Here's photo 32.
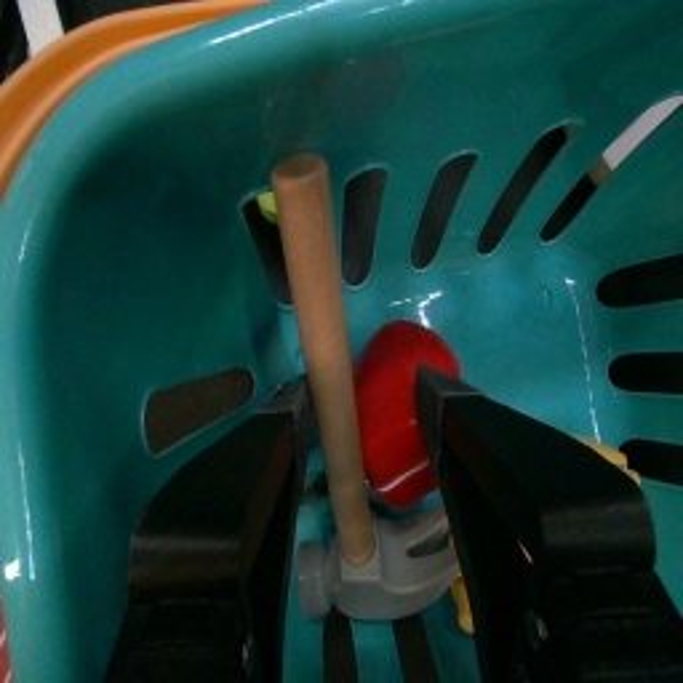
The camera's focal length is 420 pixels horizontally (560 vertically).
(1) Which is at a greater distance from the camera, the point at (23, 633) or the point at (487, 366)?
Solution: The point at (487, 366)
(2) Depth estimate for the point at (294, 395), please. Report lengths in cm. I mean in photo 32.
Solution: About 12.4 centimetres
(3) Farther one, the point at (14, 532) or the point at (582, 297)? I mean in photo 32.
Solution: The point at (582, 297)
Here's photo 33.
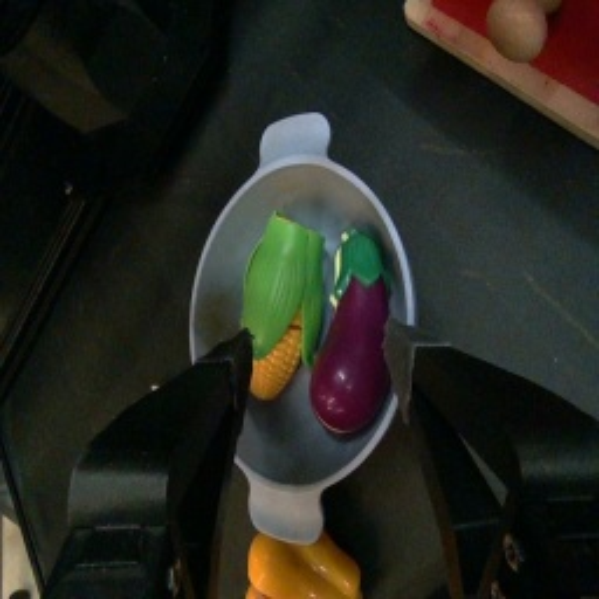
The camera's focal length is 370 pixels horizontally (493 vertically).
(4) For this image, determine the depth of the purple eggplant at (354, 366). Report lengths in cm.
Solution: About 17.9 centimetres
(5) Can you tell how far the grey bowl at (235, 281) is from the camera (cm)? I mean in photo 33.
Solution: About 22.5 centimetres
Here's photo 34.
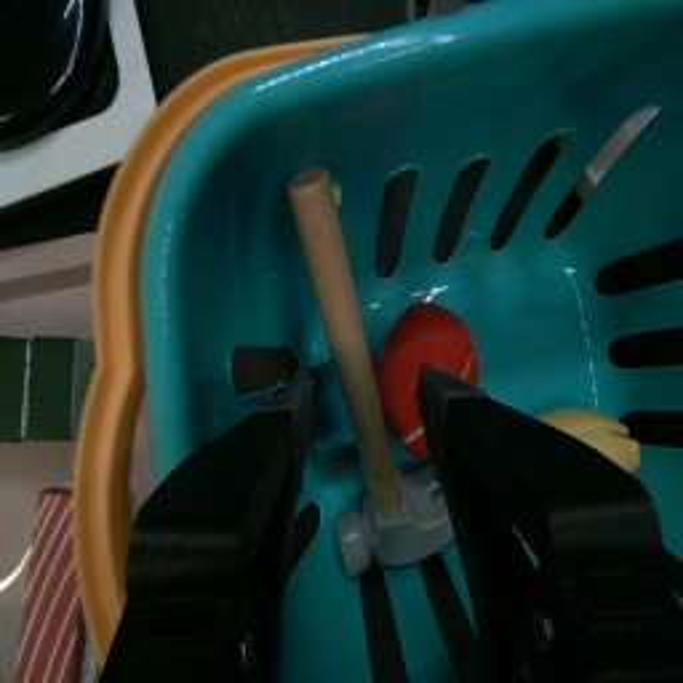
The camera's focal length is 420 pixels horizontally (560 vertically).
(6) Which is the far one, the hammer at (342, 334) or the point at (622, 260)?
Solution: The point at (622, 260)
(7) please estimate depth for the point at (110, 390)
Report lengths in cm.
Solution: About 9.9 centimetres
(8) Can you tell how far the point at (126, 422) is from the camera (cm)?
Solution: About 10.0 centimetres
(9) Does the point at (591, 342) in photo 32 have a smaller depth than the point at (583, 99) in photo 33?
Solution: No
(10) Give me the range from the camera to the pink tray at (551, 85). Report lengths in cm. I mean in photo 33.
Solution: About 17.2 centimetres
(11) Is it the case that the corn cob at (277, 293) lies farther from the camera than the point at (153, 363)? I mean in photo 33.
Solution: No
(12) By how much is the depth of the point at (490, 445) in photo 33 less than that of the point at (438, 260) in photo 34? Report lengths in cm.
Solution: 13.8 centimetres
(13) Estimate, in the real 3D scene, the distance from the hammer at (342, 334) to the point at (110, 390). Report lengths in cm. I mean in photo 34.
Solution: About 7.5 centimetres
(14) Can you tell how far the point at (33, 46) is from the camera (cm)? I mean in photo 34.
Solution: About 19.8 centimetres
